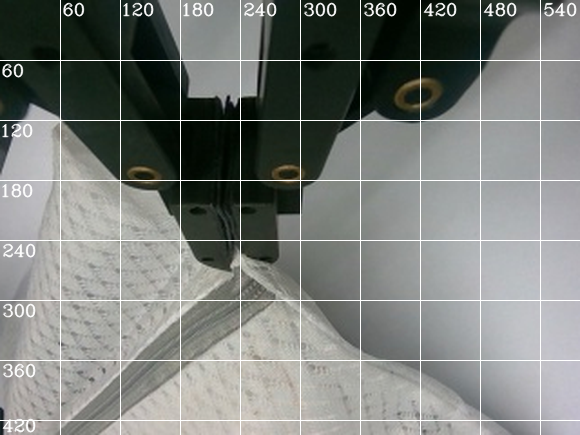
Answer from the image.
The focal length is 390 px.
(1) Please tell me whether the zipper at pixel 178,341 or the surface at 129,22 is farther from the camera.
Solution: The zipper at pixel 178,341
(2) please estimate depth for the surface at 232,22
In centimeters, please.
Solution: About 14.9 cm
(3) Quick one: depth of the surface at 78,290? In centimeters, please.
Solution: About 16.2 cm
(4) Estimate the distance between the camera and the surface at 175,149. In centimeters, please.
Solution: About 7.6 cm
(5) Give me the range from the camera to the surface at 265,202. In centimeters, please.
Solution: About 8.7 cm
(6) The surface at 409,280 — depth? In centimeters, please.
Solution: About 18.4 cm
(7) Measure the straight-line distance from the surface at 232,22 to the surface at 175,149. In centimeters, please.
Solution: About 9.5 cm
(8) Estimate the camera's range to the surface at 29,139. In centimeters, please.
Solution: About 20.1 cm
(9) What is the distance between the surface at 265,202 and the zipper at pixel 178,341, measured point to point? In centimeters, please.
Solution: About 11.1 cm
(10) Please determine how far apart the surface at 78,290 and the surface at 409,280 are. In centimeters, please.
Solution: About 14.6 cm
